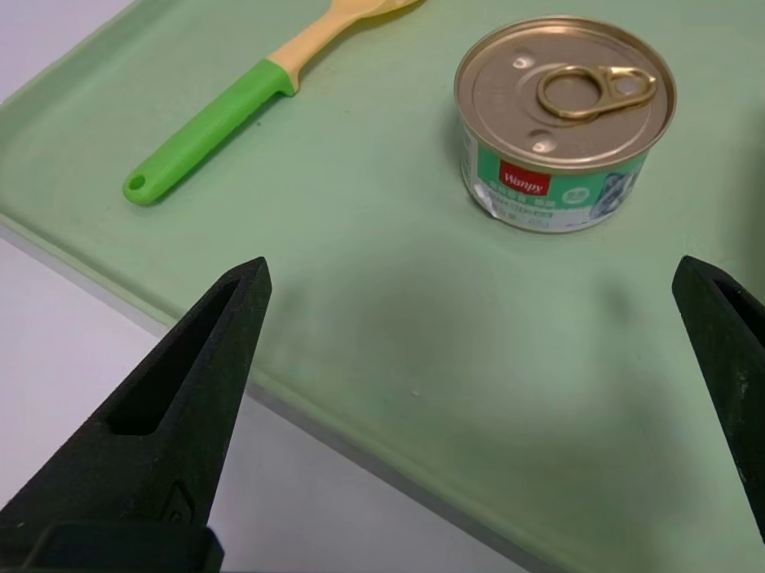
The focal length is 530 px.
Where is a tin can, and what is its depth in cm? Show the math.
Location: (567, 90)
Opposite edges: (464, 133), (673, 114)
Span in pixels = √((673 - 464)² + (133 - 114)²) = 210 px
Physical span ≈ 6.2 cm
Depth = focal length × physical span / span in pixels = 530 × 6.2 / 210 = 15.6 cm
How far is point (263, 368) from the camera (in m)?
0.16
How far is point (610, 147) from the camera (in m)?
0.15
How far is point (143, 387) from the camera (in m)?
0.08
